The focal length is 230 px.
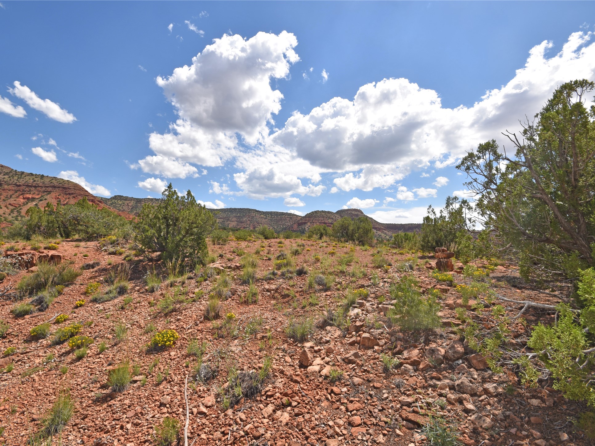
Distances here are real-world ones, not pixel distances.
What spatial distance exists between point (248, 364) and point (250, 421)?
1.04m

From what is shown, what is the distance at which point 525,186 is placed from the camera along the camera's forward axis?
15.5 ft

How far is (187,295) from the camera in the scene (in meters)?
6.68

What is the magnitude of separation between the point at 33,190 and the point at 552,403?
3486 inches

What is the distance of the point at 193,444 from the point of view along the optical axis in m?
2.82

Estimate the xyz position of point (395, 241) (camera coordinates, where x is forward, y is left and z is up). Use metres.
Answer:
(18.14, -7.38, -1.41)

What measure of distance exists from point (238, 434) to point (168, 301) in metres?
4.25

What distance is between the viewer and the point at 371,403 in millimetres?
3203

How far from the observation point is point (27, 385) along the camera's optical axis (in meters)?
3.88

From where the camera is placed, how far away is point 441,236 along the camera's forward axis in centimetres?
1419

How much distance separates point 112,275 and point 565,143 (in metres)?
12.1

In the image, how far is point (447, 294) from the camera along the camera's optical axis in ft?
19.4

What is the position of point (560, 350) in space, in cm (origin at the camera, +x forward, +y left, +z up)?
(237, -255, -124)

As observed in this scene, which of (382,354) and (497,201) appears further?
(497,201)

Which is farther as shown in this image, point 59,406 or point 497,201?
point 497,201

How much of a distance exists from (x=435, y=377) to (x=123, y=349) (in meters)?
5.68

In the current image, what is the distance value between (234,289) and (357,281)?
3.83 m

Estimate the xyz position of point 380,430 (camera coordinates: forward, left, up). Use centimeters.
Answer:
(283, -98, -249)

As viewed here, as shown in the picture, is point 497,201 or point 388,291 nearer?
point 497,201

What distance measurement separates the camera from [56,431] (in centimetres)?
312

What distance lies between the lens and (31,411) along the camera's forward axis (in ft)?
11.1

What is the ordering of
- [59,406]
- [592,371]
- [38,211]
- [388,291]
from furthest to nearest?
[38,211] > [388,291] > [59,406] > [592,371]

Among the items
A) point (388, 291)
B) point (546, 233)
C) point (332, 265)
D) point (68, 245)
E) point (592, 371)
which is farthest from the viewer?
point (68, 245)
